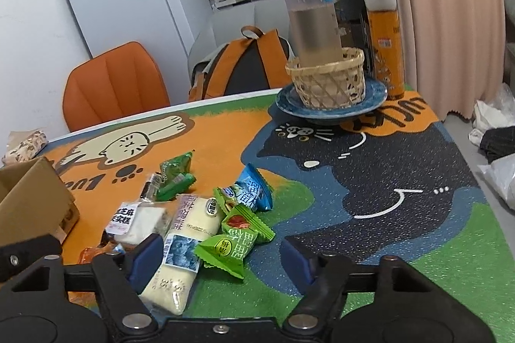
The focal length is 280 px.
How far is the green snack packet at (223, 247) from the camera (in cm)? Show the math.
Real size ≈ 3.4 cm
Endpoints: (203, 241), (246, 254)
Size in the image = sqrt((246 - 203)^2 + (254 - 241)^2) = 45 px
Distance = focal length * real size / size in the image = 280 * 3.4 / 45 = 21.2 cm
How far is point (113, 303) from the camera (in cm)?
6.3
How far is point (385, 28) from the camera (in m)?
0.305
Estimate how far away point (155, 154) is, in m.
0.443
